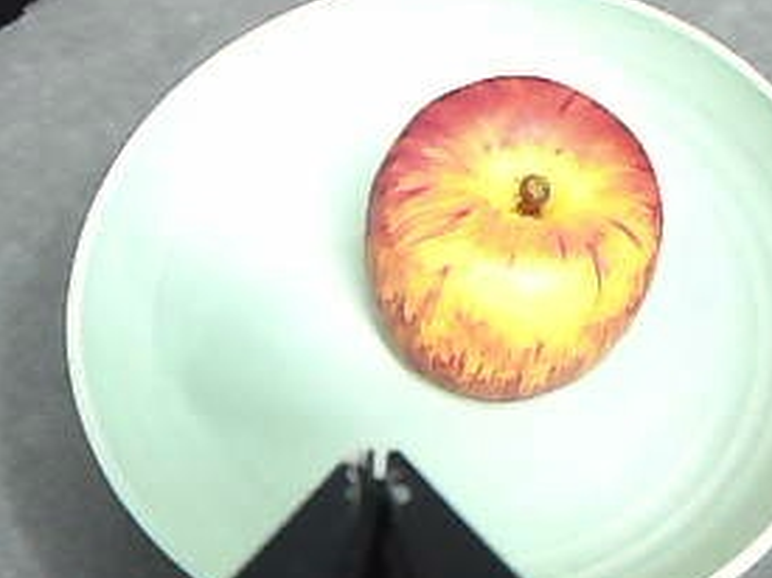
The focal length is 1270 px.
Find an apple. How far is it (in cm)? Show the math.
Pixel: (512, 209)
Opposite edges: (438, 379), (581, 93)
Apparent size = sqrt((581 - 438)**2 + (379 - 93)**2) = 320 px
Actual size ~ 8.2 cm
Distance from the camera = focal length * actual size / apparent size = 1270 * 8.2 / 320 = 32.5 cm
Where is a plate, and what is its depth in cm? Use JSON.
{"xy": [231, 363], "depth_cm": 33.8}
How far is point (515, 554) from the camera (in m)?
0.30
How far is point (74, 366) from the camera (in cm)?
31.8
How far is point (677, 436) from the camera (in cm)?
31.2
